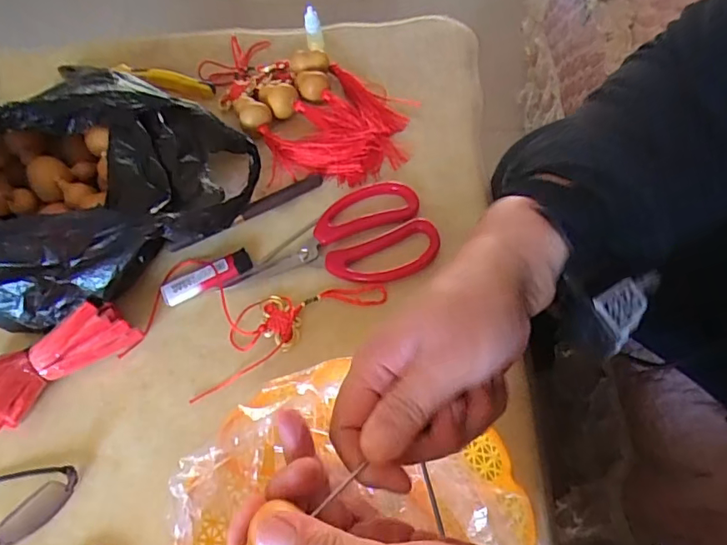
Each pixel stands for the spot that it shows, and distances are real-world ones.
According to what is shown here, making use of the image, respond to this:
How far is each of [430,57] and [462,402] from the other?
0.458 meters

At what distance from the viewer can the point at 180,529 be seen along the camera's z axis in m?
0.294

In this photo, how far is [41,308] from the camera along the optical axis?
0.415 meters

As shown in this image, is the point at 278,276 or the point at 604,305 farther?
the point at 278,276

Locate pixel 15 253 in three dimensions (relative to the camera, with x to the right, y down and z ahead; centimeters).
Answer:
(-26.3, -1.4, 38.6)

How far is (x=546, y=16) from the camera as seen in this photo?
959 millimetres

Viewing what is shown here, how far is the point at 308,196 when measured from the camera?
1.642 feet

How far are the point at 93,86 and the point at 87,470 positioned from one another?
33.9 cm

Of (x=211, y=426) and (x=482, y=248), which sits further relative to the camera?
(x=211, y=426)

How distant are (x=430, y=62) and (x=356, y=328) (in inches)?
13.11

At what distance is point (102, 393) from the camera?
0.413m

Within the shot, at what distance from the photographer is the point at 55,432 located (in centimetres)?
39.9

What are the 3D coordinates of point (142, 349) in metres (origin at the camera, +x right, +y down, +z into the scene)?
(-0.186, 0.065, 0.434)

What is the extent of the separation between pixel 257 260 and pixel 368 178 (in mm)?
134

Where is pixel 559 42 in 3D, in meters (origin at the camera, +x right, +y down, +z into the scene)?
(0.320, -0.378, 0.874)

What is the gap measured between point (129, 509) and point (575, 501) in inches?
20.34

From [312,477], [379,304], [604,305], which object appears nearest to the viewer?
[312,477]

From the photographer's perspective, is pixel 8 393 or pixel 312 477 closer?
pixel 312 477

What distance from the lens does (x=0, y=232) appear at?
37.7cm

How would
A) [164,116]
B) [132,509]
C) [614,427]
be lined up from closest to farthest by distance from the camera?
[132,509]
[164,116]
[614,427]

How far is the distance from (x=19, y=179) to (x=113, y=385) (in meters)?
0.233

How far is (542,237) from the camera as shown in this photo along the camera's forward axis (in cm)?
28.3

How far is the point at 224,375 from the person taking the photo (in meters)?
0.414
